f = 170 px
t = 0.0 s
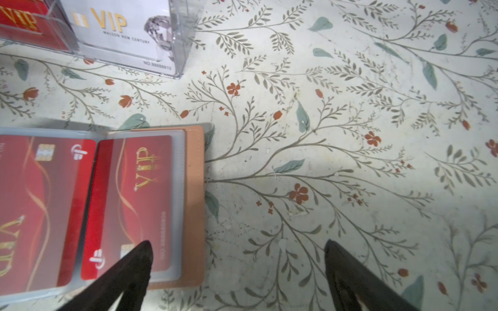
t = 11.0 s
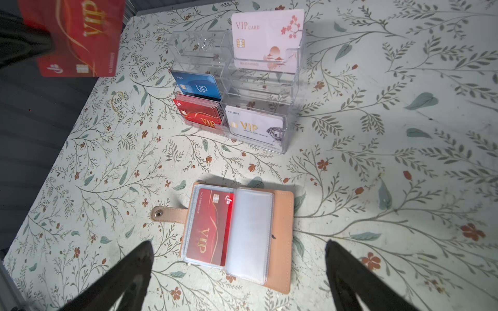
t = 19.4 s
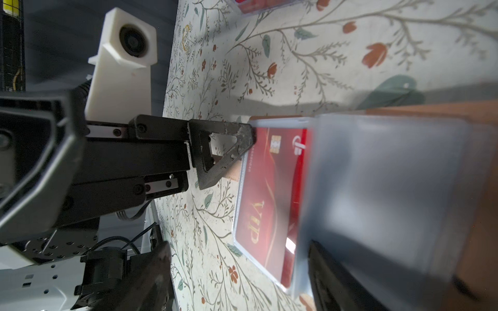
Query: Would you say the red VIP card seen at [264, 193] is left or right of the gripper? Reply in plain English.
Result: To reach the red VIP card seen at [264, 193], the hand has to go right.
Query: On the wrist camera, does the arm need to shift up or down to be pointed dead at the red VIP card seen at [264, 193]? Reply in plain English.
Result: To line up on the red VIP card seen at [264, 193], the camera view shows the gripper should go up.
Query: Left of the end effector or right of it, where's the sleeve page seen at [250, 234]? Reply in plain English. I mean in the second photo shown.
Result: Relative to the end effector, the sleeve page seen at [250, 234] falls on the right.
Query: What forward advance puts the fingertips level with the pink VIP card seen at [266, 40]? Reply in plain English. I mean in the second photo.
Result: Only counting the approach direction, the pink VIP card seen at [266, 40] is forward of the fingertip plane by 17.0 cm.
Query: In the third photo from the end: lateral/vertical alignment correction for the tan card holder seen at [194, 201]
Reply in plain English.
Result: The alignment correction needed for the tan card holder seen at [194, 201] in the gripper frame is 3.1 cm left and 0.3 cm up.
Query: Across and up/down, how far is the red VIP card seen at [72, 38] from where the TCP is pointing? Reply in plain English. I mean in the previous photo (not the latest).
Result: The gripper is lined up with the red VIP card seen at [72, 38] once it moves 12.2 cm left and 10.0 cm up.
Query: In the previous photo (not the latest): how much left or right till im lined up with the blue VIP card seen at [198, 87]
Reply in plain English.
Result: The lateral shift required before the jaws line up with the blue VIP card seen at [198, 87] is 6.2 cm left.
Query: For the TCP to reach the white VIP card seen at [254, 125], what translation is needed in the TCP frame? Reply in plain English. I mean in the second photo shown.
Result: The three-part move needed to put the fingertips on the white VIP card seen at [254, 125] is 2.3 cm right, 1.0 cm up and 16.9 cm forward.
